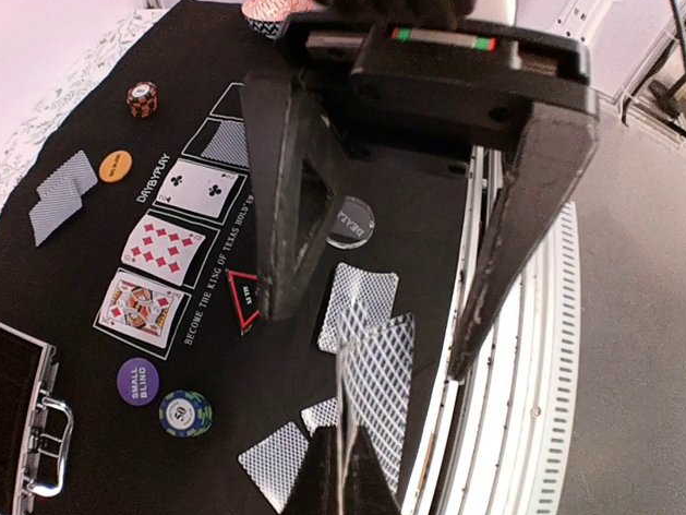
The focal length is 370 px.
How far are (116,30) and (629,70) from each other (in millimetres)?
1011

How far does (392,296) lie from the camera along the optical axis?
1.144ft

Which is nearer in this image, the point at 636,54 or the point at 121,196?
the point at 121,196

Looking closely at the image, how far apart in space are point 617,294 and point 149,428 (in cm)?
55.4

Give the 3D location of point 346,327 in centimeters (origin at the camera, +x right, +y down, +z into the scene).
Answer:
(0.3, 6.5, 33.8)

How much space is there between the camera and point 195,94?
0.47 meters

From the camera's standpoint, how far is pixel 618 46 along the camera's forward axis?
47.1 cm

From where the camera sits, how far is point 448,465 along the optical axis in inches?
11.99

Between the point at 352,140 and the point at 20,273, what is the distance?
45.0 centimetres

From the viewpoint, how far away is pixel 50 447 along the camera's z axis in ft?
0.85

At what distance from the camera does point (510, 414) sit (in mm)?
323

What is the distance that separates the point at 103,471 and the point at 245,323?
214mm

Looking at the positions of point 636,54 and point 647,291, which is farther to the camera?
point 636,54

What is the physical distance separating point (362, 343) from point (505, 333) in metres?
0.31

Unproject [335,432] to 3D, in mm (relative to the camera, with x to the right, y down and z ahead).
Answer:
(-2, 45, 88)

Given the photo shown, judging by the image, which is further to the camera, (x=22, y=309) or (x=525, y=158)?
(x=22, y=309)

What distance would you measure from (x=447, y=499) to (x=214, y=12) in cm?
82.4

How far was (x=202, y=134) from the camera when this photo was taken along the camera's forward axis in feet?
1.44

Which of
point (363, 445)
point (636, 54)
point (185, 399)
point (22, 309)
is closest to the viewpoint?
point (363, 445)

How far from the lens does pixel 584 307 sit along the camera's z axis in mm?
377

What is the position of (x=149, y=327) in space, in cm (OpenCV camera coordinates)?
(-18.9, 7.0, 32.8)

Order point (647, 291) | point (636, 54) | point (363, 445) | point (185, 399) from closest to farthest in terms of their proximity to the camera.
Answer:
point (363, 445)
point (185, 399)
point (647, 291)
point (636, 54)

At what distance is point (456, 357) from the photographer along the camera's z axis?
0.10 metres
